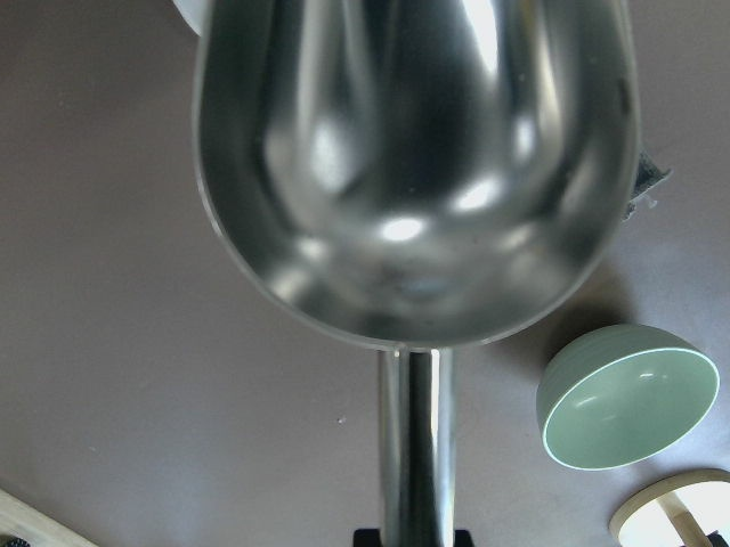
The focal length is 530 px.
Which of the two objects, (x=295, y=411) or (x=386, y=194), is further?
(x=295, y=411)

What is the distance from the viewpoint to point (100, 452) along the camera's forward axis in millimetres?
417

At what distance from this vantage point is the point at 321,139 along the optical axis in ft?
0.424

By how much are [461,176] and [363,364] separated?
0.288 m

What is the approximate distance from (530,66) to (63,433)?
0.419 m

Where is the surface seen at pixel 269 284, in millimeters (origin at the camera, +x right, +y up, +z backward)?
(-23, -3, -128)

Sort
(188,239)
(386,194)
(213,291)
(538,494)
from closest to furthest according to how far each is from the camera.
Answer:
(386,194) < (188,239) < (213,291) < (538,494)

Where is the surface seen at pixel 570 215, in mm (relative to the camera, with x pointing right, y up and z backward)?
(54, 15, -139)

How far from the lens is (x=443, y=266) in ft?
0.417

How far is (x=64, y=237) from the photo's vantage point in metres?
0.308

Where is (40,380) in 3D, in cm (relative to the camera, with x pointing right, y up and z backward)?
(-22.7, -7.6, -36.6)

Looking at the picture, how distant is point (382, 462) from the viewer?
11.4 cm

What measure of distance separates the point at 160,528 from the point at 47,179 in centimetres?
34.9

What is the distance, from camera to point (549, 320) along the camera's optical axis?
39.9 centimetres

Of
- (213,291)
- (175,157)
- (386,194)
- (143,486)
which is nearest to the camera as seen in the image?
(386,194)

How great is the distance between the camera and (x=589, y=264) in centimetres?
14.6

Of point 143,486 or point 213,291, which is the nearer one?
point 213,291

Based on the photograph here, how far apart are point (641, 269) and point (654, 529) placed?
0.378 m

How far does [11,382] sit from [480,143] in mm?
377

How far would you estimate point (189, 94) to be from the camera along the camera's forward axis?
0.272m

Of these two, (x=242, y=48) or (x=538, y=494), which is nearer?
(x=242, y=48)

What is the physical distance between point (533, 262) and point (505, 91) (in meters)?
0.043

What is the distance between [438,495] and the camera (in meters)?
0.109
